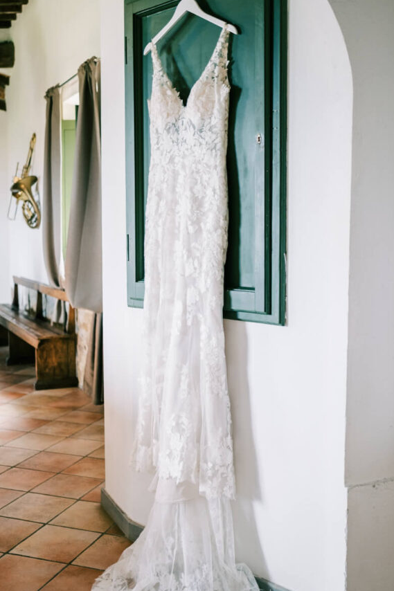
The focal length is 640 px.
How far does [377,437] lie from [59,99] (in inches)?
198

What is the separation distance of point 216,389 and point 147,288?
54cm

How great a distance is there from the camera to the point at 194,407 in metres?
2.48

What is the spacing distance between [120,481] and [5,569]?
2.16 ft

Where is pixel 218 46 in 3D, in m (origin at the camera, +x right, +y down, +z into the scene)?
(0.08, -0.93, 2.41)

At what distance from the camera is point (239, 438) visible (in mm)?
2500

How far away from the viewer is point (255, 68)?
232cm

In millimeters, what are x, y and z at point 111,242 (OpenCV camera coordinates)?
(-418, -258, 3139)

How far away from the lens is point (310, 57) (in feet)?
7.23

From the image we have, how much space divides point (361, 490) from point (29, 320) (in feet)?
17.6

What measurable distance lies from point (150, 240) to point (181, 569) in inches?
52.1

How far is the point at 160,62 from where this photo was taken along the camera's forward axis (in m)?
2.66

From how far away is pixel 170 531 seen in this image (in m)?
2.51

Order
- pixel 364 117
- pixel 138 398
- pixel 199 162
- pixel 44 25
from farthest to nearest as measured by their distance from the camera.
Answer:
1. pixel 44 25
2. pixel 138 398
3. pixel 199 162
4. pixel 364 117

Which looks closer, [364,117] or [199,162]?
[364,117]

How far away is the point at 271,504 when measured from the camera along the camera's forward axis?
242 cm

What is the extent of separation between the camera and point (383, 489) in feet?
7.18

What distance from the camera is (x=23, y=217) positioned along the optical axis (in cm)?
815

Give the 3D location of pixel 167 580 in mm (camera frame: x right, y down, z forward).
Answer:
(-111, 1092, 2450)

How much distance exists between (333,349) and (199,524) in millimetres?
923

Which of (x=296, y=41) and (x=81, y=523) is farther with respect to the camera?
(x=81, y=523)

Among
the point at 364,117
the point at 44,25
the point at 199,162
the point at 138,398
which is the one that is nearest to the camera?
the point at 364,117
